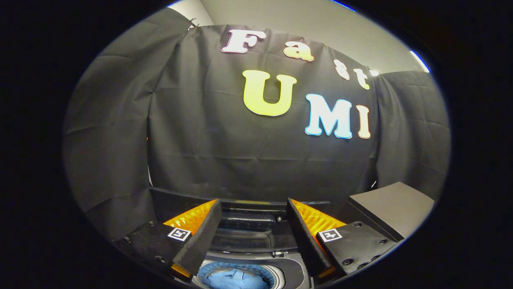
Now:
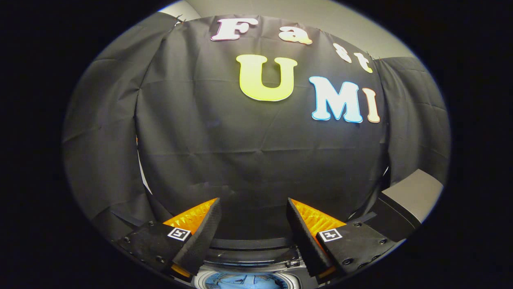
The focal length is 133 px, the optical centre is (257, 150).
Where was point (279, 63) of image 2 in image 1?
[280, 80]
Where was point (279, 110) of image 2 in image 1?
[276, 124]
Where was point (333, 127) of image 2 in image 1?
[324, 141]
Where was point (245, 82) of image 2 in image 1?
[249, 97]
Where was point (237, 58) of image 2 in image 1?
[243, 73]
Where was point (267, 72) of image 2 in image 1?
[269, 88]
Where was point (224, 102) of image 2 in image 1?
[229, 113]
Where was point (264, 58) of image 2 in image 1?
[267, 75]
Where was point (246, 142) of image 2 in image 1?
[245, 150]
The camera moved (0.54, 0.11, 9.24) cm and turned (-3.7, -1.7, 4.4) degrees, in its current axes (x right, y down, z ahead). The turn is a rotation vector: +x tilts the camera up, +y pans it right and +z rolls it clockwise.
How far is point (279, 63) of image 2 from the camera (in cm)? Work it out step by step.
Same point in image 1: (280, 80)
Lens distortion: too large to triangulate
Estimated depth ≈ 56.4 cm
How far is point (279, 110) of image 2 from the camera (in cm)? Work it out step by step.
Same point in image 1: (276, 124)
Lens distortion: too large to triangulate
Estimated depth ≈ 61.1 cm
